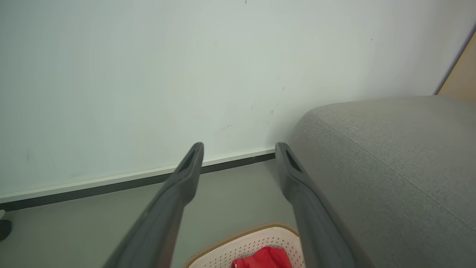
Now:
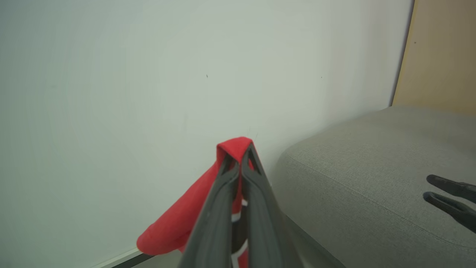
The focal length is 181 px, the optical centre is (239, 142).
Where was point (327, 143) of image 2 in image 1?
[360, 109]
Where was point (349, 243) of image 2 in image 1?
[356, 211]
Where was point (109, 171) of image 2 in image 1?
[127, 90]
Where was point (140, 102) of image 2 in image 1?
[167, 18]
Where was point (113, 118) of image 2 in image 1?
[137, 29]
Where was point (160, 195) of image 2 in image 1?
[173, 128]
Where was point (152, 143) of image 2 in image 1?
[173, 68]
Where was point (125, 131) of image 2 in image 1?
[147, 48]
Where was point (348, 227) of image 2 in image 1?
[360, 195]
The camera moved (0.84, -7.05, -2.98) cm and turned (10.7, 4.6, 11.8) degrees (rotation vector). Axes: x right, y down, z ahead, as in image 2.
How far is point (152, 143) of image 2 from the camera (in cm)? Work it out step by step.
Match in image 1: (173, 68)
Lens distortion: small
Corrected for the turn = (173, 68) rotated by (-10.7, -4.6, -11.8) degrees = (150, 119)
Parallax in y = 119 - 143 = -24 px
Pixels from centre = 119 - 142 = -23 px
Depth = (focal length × move down - pixels from centre × move ahead) / parallax = (181 × (-7.05) - (-23) × (-2.98)) / (-24) = (-1276.05 - 68.54) / (-24) = -1344.59 / (-24) = 56.0 cm
